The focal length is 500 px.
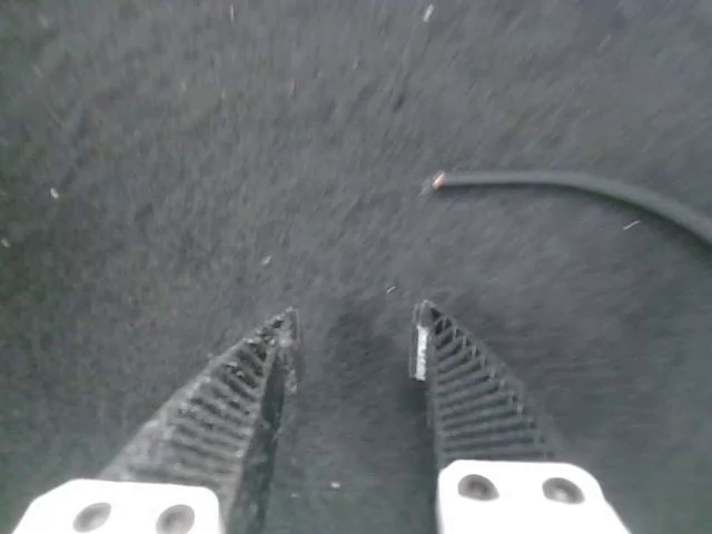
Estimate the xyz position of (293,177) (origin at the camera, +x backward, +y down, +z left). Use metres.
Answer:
(-0.143, -0.023, 0.016)

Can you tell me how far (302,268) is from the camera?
0.474 feet

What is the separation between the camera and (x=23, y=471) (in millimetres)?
142

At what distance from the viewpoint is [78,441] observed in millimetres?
143

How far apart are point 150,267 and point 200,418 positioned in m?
0.065

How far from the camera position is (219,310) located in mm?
144

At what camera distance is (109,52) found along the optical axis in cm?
13.9

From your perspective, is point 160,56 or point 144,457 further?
point 160,56

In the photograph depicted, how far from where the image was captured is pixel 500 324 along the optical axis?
0.148 metres

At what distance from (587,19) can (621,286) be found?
7.8 centimetres

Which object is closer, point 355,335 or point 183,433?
point 183,433

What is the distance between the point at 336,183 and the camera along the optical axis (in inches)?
5.67

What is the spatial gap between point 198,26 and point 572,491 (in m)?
0.140

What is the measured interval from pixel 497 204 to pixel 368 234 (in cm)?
3.9

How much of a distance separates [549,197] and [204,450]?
11.5 centimetres

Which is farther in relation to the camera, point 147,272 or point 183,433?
point 147,272

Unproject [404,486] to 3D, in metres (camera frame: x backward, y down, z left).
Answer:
(-0.148, 0.066, -0.016)

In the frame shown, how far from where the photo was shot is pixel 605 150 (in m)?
0.148

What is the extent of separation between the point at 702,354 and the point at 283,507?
0.132m

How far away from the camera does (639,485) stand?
0.495 ft

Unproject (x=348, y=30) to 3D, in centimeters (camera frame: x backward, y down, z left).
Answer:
(-14.3, -6.4, 0.0)
